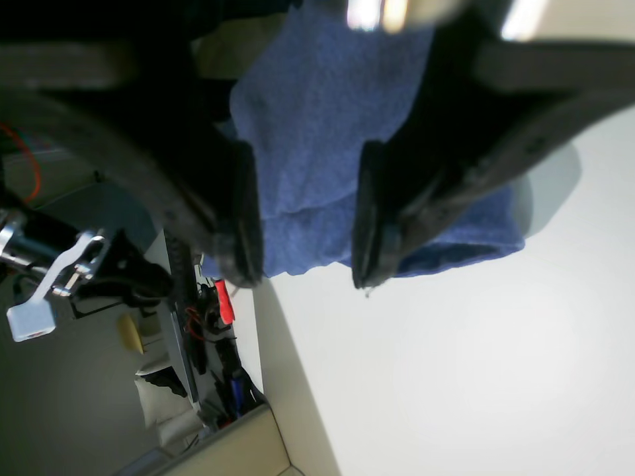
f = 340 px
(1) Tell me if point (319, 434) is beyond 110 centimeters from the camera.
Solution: nope
